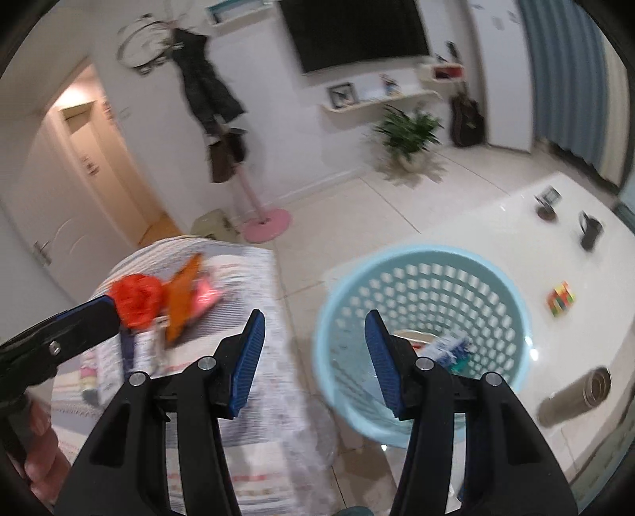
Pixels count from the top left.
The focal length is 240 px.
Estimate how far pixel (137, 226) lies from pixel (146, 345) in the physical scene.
318.8 centimeters
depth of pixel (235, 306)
25.4 centimeters
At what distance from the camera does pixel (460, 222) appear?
67.8 centimeters
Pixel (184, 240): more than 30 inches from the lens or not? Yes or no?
no
